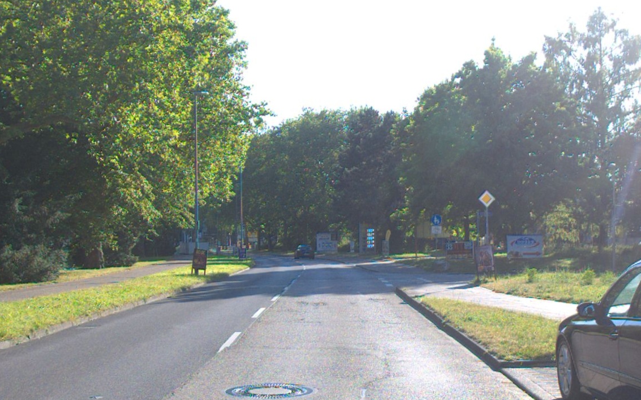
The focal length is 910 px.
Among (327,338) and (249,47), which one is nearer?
(327,338)

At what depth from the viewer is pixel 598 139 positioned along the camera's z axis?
218 ft

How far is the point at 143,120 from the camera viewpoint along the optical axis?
1472 inches

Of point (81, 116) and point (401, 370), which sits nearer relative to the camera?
point (401, 370)

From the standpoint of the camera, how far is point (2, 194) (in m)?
38.0

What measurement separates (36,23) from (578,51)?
54217 millimetres

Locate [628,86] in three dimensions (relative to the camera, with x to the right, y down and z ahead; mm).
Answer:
(23978, -8476, 70842)

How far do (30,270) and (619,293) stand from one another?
112 feet

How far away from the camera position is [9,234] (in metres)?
37.0

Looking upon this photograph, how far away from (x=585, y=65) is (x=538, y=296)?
48.5 metres

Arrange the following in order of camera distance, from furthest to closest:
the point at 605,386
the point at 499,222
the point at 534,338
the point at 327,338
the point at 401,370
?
the point at 499,222, the point at 327,338, the point at 534,338, the point at 401,370, the point at 605,386

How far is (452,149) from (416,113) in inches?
136

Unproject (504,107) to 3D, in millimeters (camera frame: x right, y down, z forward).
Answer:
(11661, -5610, 57618)

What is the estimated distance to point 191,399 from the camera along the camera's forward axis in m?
9.10

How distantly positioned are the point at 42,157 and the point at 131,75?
17288mm

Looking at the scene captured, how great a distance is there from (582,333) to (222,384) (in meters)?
4.04

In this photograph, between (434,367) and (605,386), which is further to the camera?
(434,367)

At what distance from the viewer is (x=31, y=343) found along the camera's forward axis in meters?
16.2

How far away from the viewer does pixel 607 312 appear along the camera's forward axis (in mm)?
7924

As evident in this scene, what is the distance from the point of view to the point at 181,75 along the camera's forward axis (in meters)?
33.7

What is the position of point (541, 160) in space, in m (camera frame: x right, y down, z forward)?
(12.84, -2.17, 52.80)

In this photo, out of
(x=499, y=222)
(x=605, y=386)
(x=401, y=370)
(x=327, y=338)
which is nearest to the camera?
(x=605, y=386)

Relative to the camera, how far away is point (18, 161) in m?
39.4
